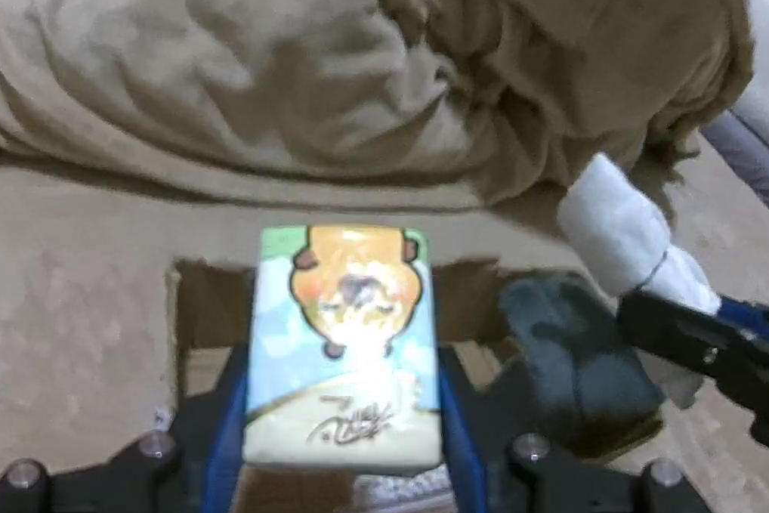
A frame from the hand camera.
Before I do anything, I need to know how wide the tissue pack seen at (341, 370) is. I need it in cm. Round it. 4 centimetres
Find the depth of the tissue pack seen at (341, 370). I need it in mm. 97 millimetres
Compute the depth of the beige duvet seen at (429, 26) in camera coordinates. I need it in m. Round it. 0.35 metres
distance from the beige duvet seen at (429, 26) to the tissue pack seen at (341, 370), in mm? 338 millimetres
